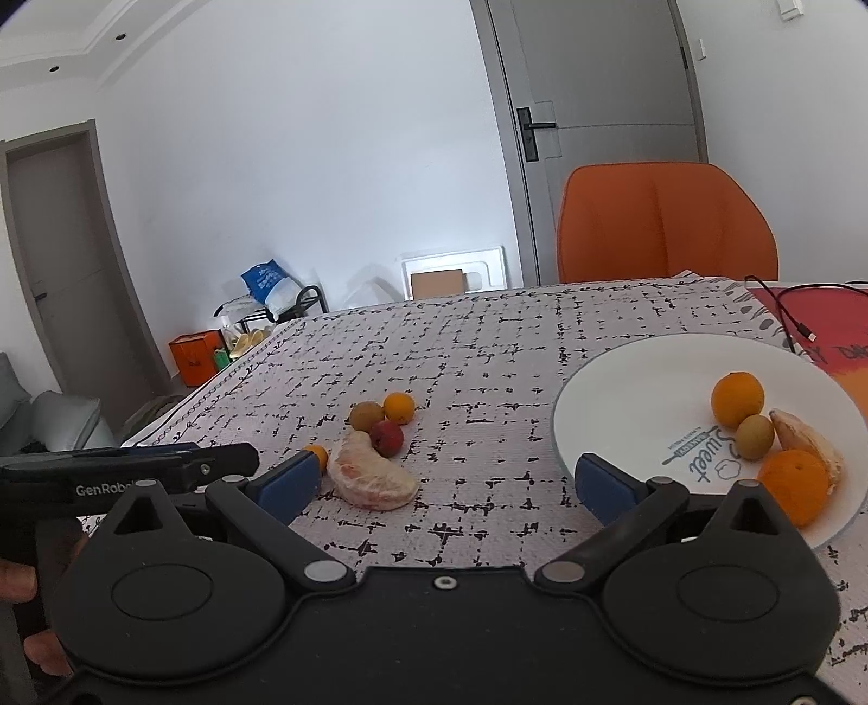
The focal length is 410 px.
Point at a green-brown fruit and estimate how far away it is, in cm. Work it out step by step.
Position in the image: (366, 415)
Edges: (352, 427), (378, 404)
Apparent span = sqrt((378 - 352)^2 + (427 - 404)^2) = 35 px
Real span: about 2.8 cm
Depth = focal length * real span / apparent span = 410 * 2.8 / 35 = 32.8 cm
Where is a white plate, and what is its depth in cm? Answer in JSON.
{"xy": [637, 405], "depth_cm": 25.4}
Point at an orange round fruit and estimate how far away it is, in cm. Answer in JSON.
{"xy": [736, 397], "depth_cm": 20.6}
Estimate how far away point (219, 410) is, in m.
0.39
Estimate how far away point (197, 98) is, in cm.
158.5
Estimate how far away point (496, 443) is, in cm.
27.2
